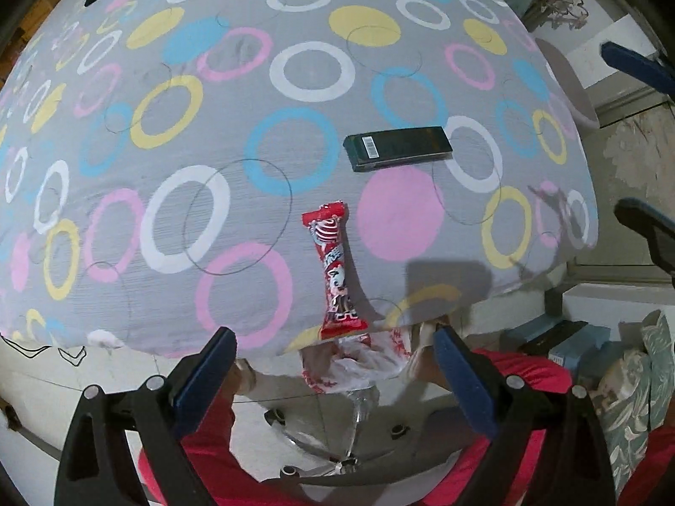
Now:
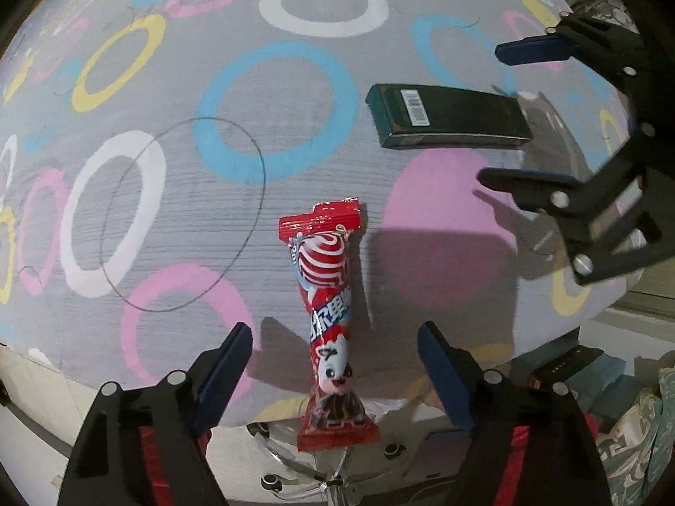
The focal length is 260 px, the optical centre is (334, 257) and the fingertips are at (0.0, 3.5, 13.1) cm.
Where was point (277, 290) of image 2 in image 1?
[304, 252]
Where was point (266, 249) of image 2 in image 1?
[296, 230]
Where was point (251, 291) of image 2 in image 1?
[289, 254]
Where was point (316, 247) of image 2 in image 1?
[323, 224]
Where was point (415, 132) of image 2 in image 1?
[371, 162]
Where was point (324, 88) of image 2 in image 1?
[320, 138]
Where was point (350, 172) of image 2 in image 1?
[338, 187]
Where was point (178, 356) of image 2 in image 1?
[239, 303]
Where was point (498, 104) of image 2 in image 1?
[426, 133]
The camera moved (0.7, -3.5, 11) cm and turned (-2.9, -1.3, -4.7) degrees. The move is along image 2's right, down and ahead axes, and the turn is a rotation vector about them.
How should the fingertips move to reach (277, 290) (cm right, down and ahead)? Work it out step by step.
Match in image 1: (304, 252)
Lens distortion: small
With the camera's turn undone = (304, 252) rotated by (2.9, 1.3, 4.7) degrees = (311, 237)
Parallax in y = 237 − 290 = -53 px
Pixels from centre = 237 − 257 = -20 px
Depth = (focal length × move down − pixels from centre × move ahead) / parallax = (260 × (-3.5) − (-20) × 11) / (-53) = (-910 − (-220)) / (-53) = -690 / (-53) = 13.0 cm
Right of the camera = (x − centre x) × depth / focal length = (277 − 334) × 13.0 / 260 = -2.9 cm
Down from the camera = (y − centre y) × depth / focal length = (290 − 257) × 13.0 / 260 = 1.6 cm
From the fingertips = (right, down, depth) − fingertips = (-2.9, 1.6, 13.0) − (0.0, 3.5, 13.1) = (-2.9, -1.9, -0.1) cm
Is that point where the fingertips would close? maybe
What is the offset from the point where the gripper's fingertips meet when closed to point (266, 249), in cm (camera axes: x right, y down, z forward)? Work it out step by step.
Match in image 1: (296, 230)
Lens distortion: small
With the camera's turn undone = (296, 230) rotated by (2.9, 1.3, 4.7) degrees = (305, 214)
Parallax in x = 305 − 266 = 39 px
Pixels from centre = 305 − 334 = -29 px
Depth = (focal length × move right − pixels from centre × move ahead) / parallax = (260 × 0.7 − (-29) × 11) / 39 = (182 − (-319)) / 39 = 501 / 39 = 12.8 cm
Right of the camera = (x − centre x) × depth / focal length = (266 − 334) × 12.8 / 260 = -3.3 cm
Down from the camera = (y − centre y) × depth / focal length = (249 − 257) × 12.8 / 260 = -0.4 cm
From the fingertips = (right, down, depth) − fingertips = (-3.3, -0.4, 12.8) − (0.0, 3.5, 13.1) = (-3.3, -3.9, -0.3) cm
Is that point where the fingertips would close? no
